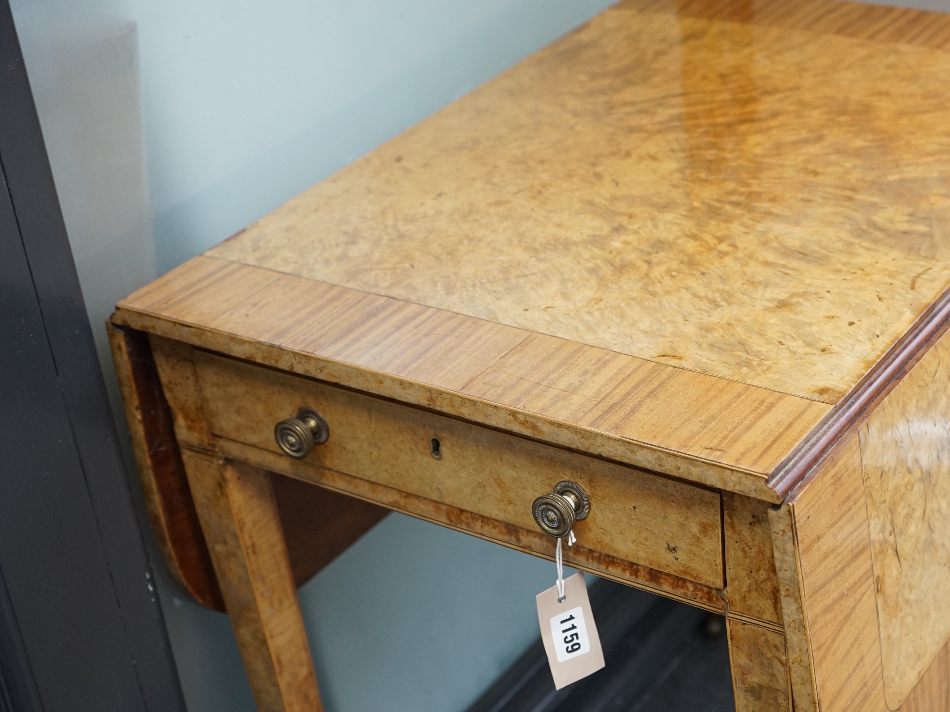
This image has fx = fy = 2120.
Query: Judging by the image, how wide do you think the auction lot tag is? Tell me briefly.
Result: 0.04 metres or so.
Query: Say the depth of the auction lot tag. Tell me briefly.
Result: Roughly 1.47 metres.
Query: Give an estimate of the overall length of the auction lot tag. Tell me briefly.
Result: Maybe 0.07 metres.
Query: How far away from the viewer does the drawer front sit? Answer in a sentence.
Result: I'd say 1.47 metres.
